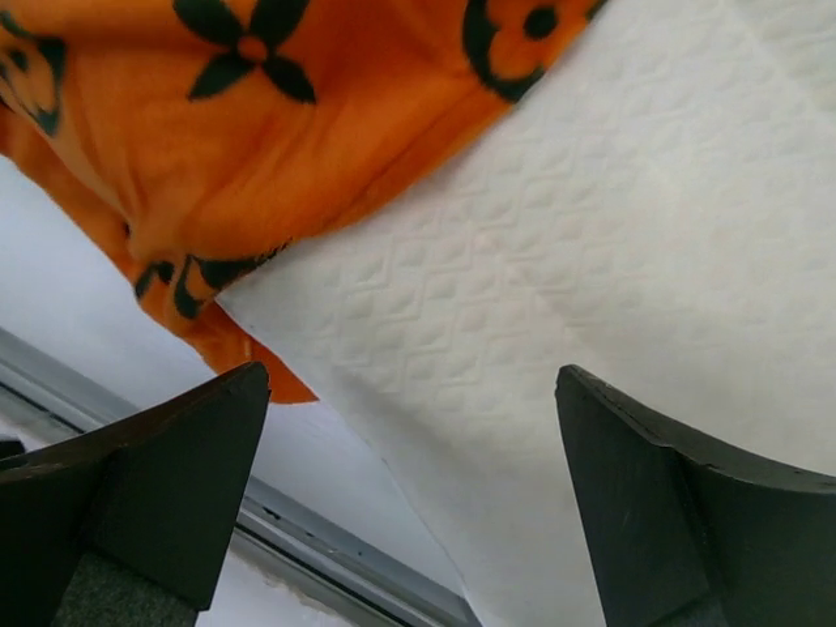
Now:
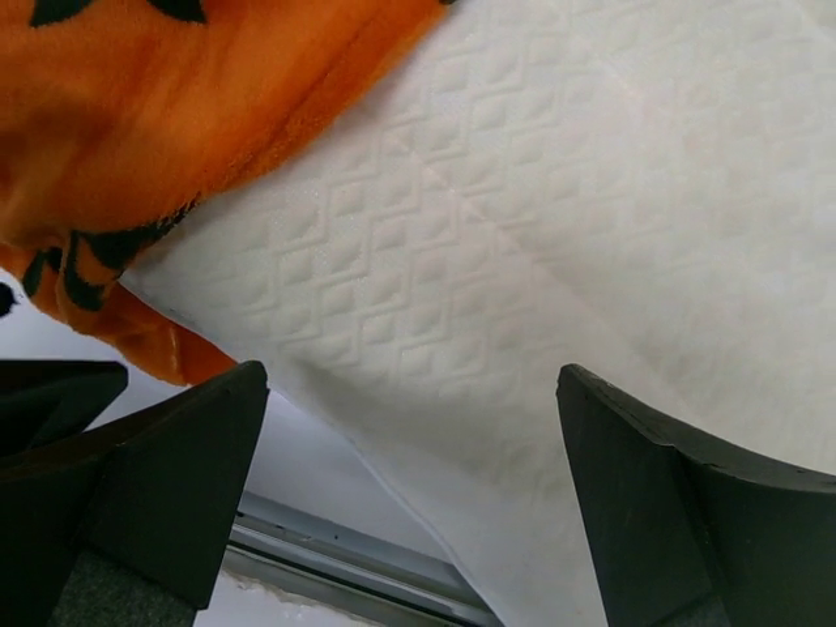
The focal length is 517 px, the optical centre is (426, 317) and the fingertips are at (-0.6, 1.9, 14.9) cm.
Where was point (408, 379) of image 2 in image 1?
[441, 413]
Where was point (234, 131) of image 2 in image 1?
[325, 191]
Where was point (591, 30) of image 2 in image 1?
[637, 131]
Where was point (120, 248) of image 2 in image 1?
[223, 274]
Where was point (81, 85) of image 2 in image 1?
[215, 146]
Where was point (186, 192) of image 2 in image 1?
[281, 235]
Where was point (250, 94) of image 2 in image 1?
[341, 163]
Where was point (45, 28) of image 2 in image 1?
[197, 101]
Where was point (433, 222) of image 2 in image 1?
[479, 280]
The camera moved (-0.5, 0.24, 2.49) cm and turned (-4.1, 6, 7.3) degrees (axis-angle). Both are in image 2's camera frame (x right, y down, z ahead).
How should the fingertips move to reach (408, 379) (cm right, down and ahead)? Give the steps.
In image 1: (441, 413)
Lens distortion: small
With the camera's turn undone = (441, 413) rotated by (4.1, -6, -7.3) degrees = (397, 376)
Disparity in x = 397 - 408 = -11 px
Pixels from centre = 397 - 426 = -29 px
Depth = (focal length * move right - pixels from centre * move ahead) / disparity = (517 * (-0.5) - (-29) * 2.49) / (-11) = (-258.5 - (-72.21)) / (-11) = -186.29 / (-11) = 16.9 cm
Right of the camera = (x - centre x) * depth / focal length = (408 - 426) * 16.9 / 517 = -0.6 cm
Down from the camera = (y - centre y) * depth / focal length = (379 - 317) * 16.9 / 517 = 2.0 cm
From the fingertips = (right, down, depth) - fingertips = (-0.6, 2.0, 16.9) - (-0.6, 1.9, 14.9) = (0.0, 0.1, 2.0) cm
If I closed now, would that point be between the fingertips? maybe
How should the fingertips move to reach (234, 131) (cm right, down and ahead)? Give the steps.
In image 1: (325, 191)
Lens distortion: small, but the parallax is too slight for a reliable depth
Depth by eye: about 14.2 cm
Right of the camera = (x - centre x) * depth / focal length = (234 - 426) * 14.2 / 517 = -5.3 cm
Down from the camera = (y - centre y) * depth / focal length = (131 - 317) * 14.2 / 517 = -5.1 cm
From the fingertips = (right, down, depth) - fingertips = (-5.3, -5.1, 14.2) - (-0.6, 1.9, 14.9) = (-4.7, -7.0, -0.7) cm
If I closed now, would that point be between the fingertips? no
